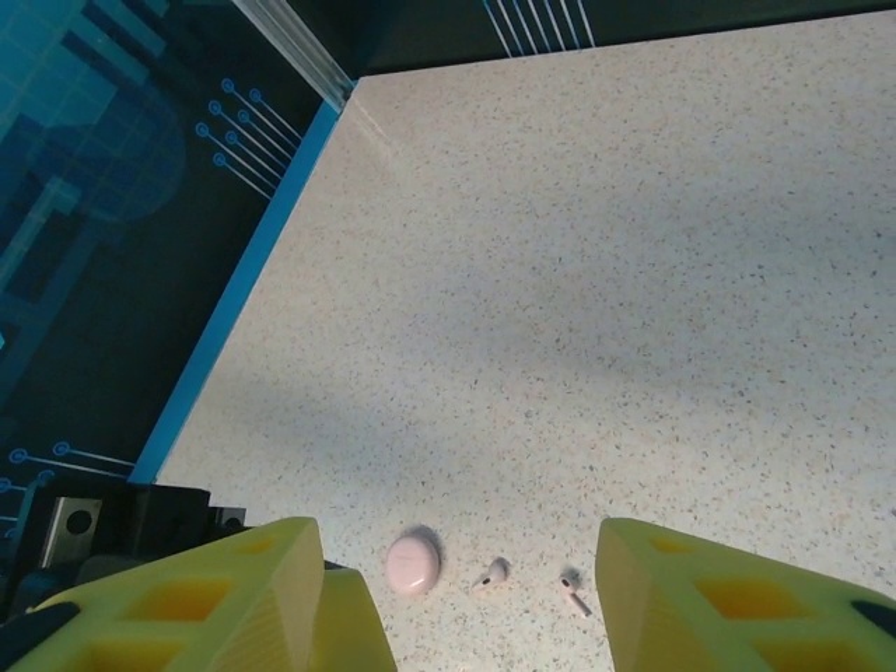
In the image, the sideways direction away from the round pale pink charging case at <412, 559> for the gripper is right.
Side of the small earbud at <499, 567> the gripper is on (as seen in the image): left
